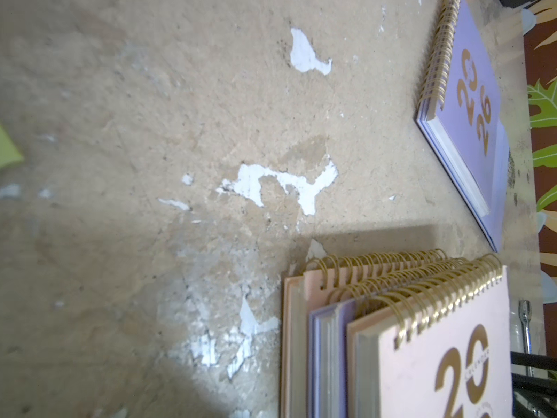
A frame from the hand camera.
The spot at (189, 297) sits 8 cm from the camera.
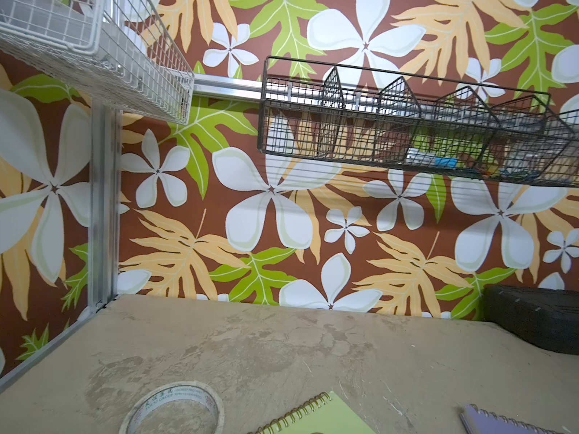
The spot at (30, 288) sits 31 cm from the camera.
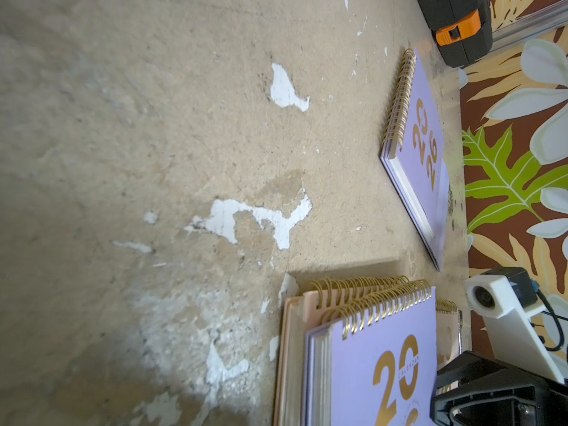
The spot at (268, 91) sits 12 cm from the camera.
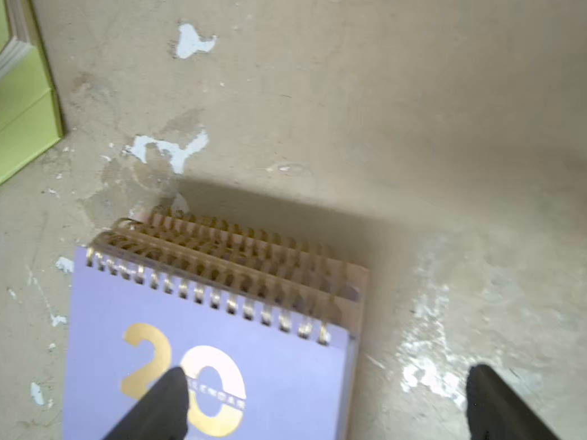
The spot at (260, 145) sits 22 cm from the camera.
